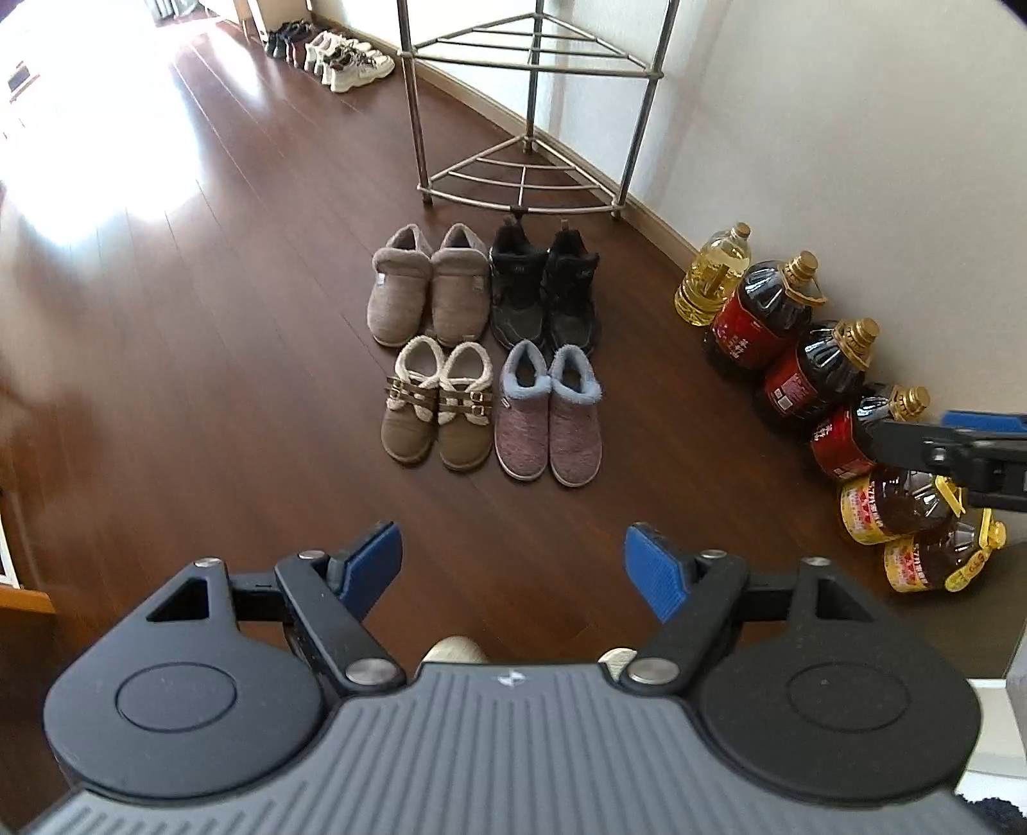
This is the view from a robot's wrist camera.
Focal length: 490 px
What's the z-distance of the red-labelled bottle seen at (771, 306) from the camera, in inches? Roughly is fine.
30 inches
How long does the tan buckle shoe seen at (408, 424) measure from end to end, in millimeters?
243 millimeters
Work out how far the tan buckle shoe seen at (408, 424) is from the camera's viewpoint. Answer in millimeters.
874 millimeters
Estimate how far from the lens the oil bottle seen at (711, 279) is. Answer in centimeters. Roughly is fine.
91 centimeters
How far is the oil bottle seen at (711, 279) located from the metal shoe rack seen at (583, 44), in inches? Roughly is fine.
24 inches
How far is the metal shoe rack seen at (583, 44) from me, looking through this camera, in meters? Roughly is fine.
0.82 meters
